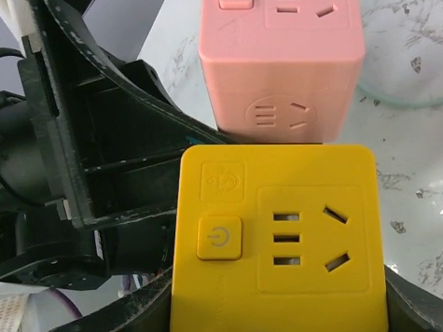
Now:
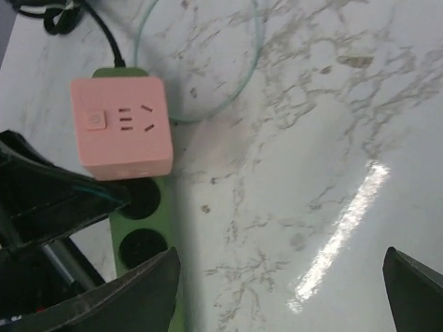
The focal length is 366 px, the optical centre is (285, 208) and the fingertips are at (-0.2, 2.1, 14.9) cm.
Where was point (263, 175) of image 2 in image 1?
out of view
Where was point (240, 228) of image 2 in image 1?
out of view
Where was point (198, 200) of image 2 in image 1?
[388, 213]
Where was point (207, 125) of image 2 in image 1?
[428, 115]
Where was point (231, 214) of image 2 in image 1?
[440, 247]
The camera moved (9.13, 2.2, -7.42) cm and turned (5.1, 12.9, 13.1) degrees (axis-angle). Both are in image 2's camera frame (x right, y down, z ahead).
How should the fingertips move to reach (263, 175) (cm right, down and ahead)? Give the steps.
In image 1: out of view, so can't triangulate
Depth by eye ≈ 28.8 cm
Right of the camera = (x - centre x) · depth / focal length = (263 - 285) · 28.8 / 366 = -1.7 cm
Down from the camera = (y - centre y) · depth / focal length = (175 - 208) · 28.8 / 366 = -2.6 cm
From the fingertips = (right, down, depth) - fingertips = (-1.7, -2.6, 28.8) - (-0.2, 2.1, 14.9) = (-1.5, -4.7, 13.9) cm
Between the fingers? no
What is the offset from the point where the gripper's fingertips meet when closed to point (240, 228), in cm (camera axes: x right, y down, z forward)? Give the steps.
In image 1: out of view, so can't triangulate
Depth by eye ≈ 29.8 cm
Right of the camera = (x - centre x) · depth / focal length = (240 - 285) · 29.8 / 366 = -3.7 cm
Down from the camera = (y - centre y) · depth / focal length = (228 - 208) · 29.8 / 366 = 1.6 cm
From the fingertips = (right, down, depth) - fingertips = (-3.7, 1.6, 29.8) - (-0.2, 2.1, 14.9) = (-3.5, -0.5, 14.9) cm
Between the fingers? no
